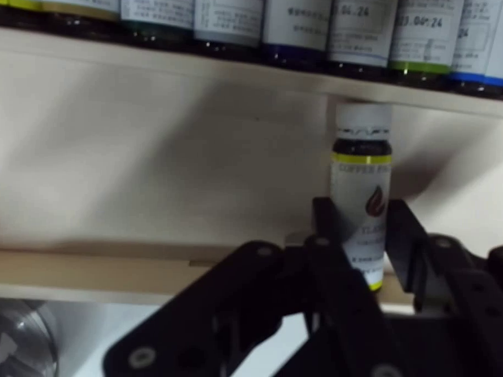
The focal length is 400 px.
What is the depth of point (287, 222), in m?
0.18
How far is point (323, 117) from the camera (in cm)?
16.6
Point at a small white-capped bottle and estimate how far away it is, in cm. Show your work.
Position in the image: (363, 182)
Edges: (329, 194), (388, 198)
Span in pixels = √((388 − 329)² + (198 − 194)²) = 59 px
Actual span ≈ 2.3 cm
Distance = focal length × actual span / span in pixels = 400 × 2.3 / 59 = 15.6 cm
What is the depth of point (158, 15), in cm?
13.1
